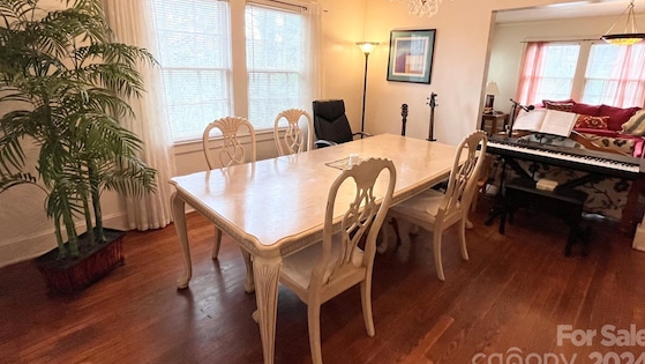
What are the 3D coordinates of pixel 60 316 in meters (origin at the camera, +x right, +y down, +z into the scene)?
(-1.45, 0.74, 1.85)

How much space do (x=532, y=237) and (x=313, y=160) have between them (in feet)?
6.55

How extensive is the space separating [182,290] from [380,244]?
1483 millimetres

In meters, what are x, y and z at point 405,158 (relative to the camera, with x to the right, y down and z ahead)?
(0.60, -0.17, 2.57)

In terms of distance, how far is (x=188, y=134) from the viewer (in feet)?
10.4

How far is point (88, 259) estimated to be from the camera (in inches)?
81.0

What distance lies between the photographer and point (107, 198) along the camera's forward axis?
9.00 ft

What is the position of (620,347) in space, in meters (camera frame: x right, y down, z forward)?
(1.53, 0.85, 1.86)

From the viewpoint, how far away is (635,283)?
7.88 ft

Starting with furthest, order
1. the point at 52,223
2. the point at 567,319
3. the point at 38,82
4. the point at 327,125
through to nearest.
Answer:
the point at 327,125, the point at 52,223, the point at 567,319, the point at 38,82

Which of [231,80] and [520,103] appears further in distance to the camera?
[520,103]

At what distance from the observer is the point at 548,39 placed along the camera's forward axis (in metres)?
6.70

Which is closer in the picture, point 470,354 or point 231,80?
point 470,354

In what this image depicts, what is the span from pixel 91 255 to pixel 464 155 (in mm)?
2600

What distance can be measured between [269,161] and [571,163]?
242 cm

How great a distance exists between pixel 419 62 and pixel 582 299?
3.04 m

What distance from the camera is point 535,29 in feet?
22.4

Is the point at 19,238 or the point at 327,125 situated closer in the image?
the point at 19,238

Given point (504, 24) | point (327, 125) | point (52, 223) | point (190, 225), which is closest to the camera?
point (52, 223)

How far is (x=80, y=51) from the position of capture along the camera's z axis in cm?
205

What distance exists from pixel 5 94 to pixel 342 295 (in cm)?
246

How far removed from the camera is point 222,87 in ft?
11.0

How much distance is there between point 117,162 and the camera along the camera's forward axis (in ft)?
7.63
